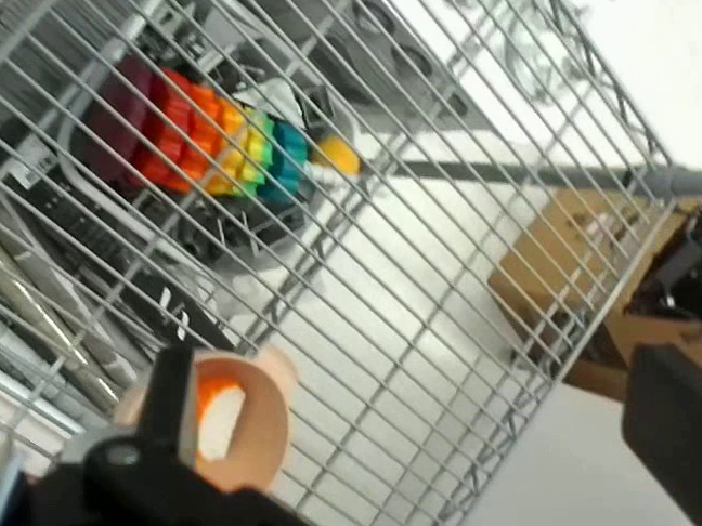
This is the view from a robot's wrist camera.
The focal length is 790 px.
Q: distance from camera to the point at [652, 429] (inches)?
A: Approximately 6.2 inches.
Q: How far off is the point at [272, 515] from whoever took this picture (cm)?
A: Approximately 8.8 centimetres.
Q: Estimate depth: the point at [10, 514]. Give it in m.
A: It's roughly 0.096 metres from the lens.
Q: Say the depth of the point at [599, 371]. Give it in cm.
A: I'd estimate 166.2 centimetres.
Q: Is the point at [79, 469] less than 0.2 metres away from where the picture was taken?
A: Yes
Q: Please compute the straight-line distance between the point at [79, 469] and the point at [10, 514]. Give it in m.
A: They're about 0.012 metres apart.
